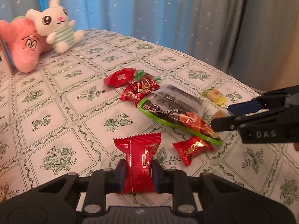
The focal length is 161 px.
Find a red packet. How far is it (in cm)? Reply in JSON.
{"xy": [140, 160], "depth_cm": 14.1}
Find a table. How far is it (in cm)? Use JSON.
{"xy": [43, 109], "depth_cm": 25.0}
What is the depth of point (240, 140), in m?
0.20
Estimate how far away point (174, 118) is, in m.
0.19
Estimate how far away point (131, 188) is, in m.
0.14
